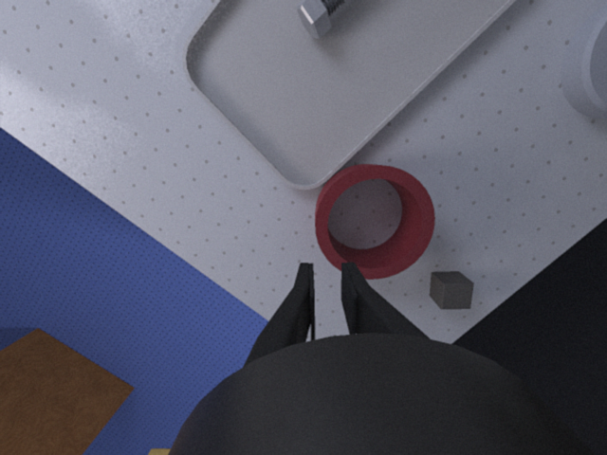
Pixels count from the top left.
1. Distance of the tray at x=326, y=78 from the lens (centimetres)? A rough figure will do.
Its depth is about 22 cm.
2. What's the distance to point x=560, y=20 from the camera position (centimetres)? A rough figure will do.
20 cm.
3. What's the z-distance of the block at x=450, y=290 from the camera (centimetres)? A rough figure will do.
About 24 cm.
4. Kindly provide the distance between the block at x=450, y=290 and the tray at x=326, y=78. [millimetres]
I'd say 226 mm.
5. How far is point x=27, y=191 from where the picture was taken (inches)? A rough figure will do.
Somewhere near 40 in.
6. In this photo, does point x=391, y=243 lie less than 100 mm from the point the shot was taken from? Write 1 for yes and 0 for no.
0
